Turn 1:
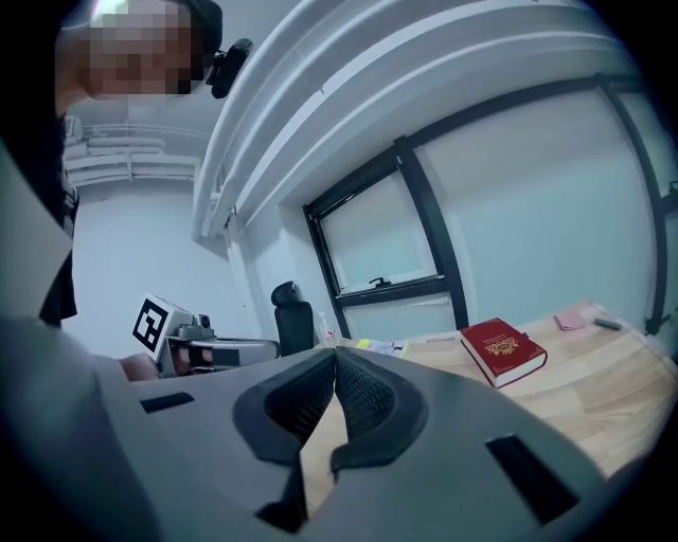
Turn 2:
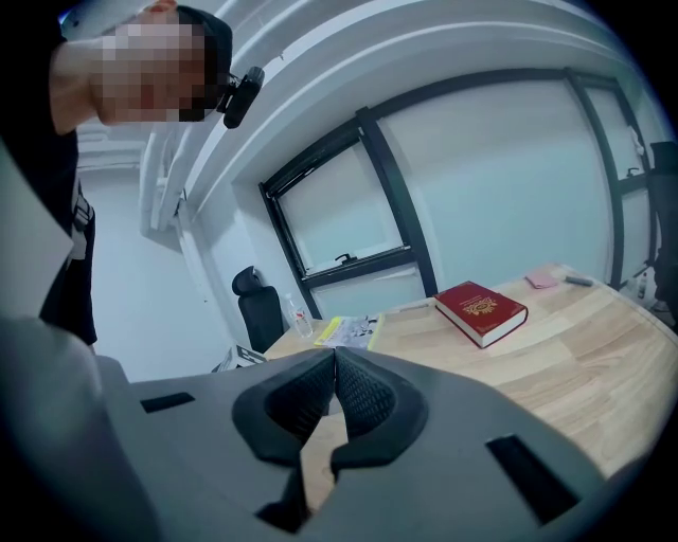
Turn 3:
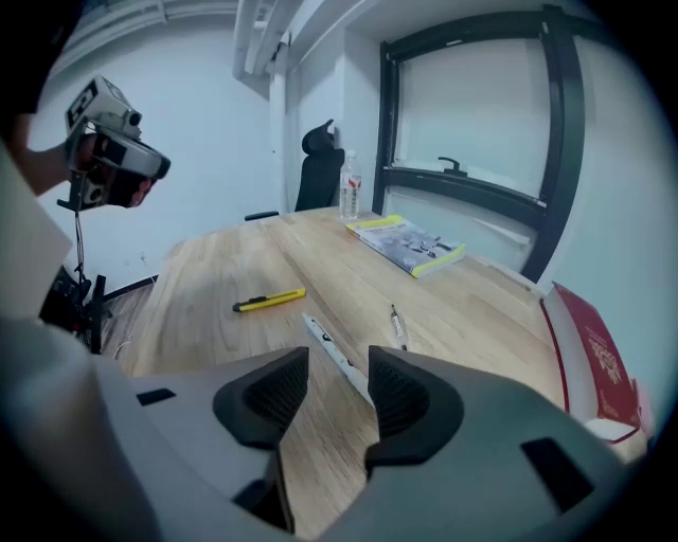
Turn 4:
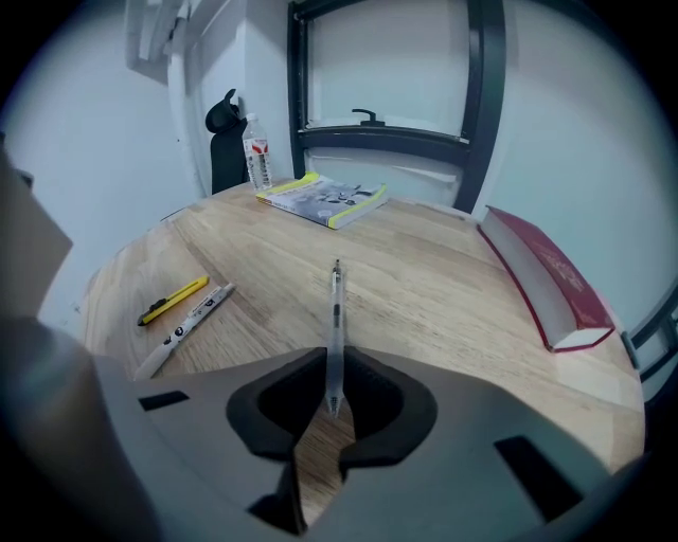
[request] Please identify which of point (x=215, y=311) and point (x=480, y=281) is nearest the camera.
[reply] point (x=215, y=311)
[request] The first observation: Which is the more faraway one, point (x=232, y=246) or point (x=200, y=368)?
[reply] point (x=232, y=246)
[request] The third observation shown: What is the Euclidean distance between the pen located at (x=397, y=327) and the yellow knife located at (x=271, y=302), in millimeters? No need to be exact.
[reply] 169
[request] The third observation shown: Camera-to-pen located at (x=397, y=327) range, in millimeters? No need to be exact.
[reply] 180
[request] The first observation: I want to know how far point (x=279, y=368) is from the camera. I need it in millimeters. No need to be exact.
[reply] 71
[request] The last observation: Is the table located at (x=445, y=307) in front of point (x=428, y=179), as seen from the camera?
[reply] Yes
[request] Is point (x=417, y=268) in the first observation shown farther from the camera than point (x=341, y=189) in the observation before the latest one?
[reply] Yes
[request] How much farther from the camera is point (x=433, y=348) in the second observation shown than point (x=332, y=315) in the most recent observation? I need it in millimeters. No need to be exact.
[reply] 246
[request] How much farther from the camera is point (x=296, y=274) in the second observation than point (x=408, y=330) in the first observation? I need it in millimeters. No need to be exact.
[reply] 205
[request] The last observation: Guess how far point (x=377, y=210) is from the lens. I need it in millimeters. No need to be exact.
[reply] 308
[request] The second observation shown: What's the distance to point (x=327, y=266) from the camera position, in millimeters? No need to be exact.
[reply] 1229
